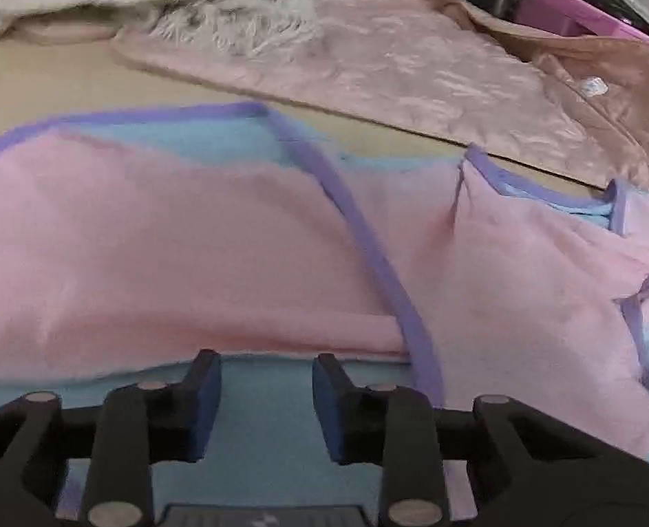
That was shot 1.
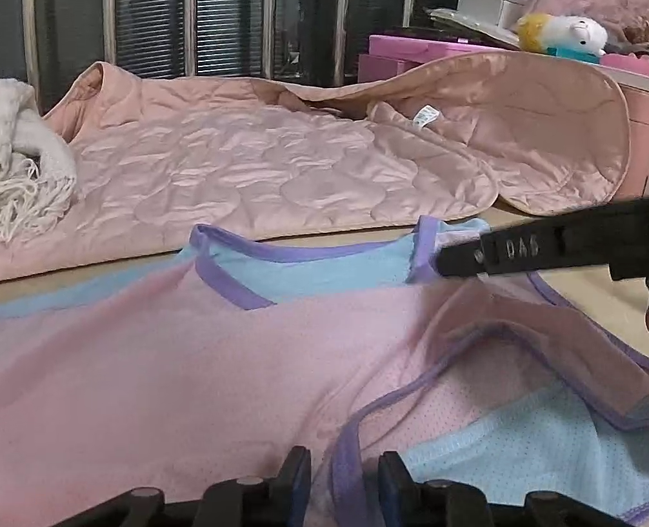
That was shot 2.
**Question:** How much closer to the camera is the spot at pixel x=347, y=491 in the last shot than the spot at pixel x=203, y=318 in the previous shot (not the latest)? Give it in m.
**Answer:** 0.039 m

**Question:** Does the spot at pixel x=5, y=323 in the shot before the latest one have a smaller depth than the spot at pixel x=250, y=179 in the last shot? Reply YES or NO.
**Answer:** YES

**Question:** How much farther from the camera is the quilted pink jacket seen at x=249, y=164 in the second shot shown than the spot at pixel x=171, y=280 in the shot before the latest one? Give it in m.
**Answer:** 0.277 m

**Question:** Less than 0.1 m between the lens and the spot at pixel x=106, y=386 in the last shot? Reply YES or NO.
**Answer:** NO

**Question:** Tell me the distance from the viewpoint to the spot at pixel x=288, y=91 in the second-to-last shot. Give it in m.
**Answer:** 0.357 m

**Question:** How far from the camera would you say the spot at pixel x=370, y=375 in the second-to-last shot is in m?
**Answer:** 0.192 m

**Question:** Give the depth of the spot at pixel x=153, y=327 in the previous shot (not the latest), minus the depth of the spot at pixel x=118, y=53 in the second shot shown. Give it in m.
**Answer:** -0.524 m

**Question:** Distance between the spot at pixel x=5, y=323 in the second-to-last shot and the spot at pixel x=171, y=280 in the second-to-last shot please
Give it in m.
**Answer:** 0.068 m

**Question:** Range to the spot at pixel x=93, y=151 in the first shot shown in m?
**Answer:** 0.248 m

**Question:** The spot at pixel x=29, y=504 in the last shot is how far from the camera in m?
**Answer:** 0.137 m

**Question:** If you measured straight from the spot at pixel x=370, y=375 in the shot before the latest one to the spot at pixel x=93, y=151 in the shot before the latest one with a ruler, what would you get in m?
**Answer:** 0.181 m

